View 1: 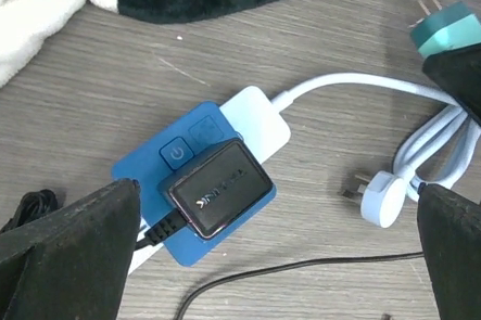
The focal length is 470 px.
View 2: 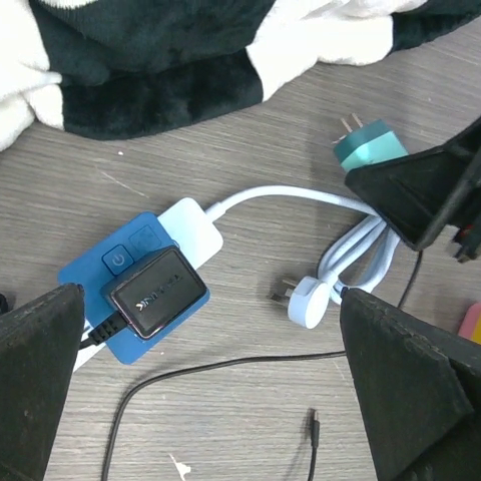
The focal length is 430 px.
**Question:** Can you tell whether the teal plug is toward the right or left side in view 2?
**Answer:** Right

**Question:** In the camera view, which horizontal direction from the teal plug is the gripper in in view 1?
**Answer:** Left

